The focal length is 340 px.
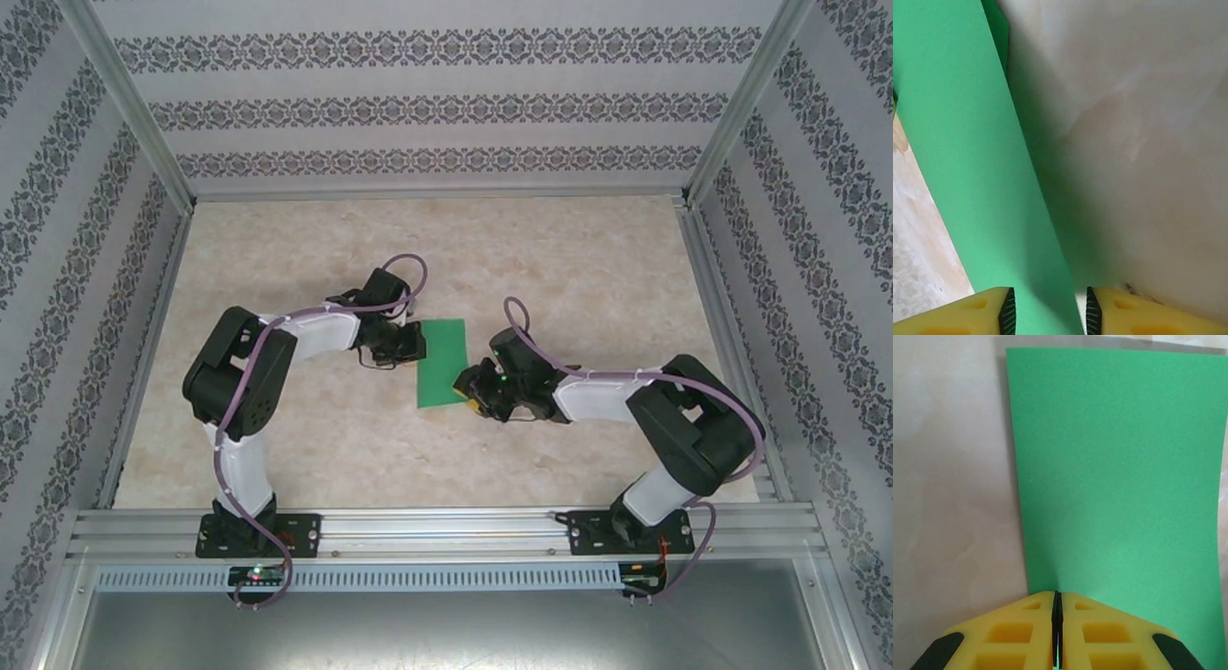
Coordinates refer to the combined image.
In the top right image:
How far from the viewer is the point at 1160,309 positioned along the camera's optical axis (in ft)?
0.246

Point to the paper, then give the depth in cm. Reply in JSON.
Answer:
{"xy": [963, 136], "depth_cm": 11.5}

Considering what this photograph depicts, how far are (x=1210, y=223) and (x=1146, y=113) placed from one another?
2.4cm

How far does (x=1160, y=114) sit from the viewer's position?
64mm

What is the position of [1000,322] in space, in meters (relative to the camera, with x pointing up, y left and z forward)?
(-0.034, 0.013, 0.072)

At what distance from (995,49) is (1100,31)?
0.102 feet

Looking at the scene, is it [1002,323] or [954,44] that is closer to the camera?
[1002,323]

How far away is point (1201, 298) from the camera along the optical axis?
0.247ft

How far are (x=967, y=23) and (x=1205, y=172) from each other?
0.068 metres

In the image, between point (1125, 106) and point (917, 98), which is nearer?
point (1125, 106)

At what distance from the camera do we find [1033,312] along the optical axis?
12.8 cm

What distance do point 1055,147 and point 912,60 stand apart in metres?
0.068

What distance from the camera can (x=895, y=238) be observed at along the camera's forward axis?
0.264 meters

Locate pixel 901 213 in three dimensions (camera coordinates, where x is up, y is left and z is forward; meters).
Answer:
(-0.030, 0.103, 0.217)

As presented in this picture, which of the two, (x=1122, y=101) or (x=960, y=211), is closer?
(x=1122, y=101)

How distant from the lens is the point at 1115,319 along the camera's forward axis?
70mm

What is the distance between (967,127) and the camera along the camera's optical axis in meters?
0.110

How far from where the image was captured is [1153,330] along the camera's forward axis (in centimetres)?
7.1
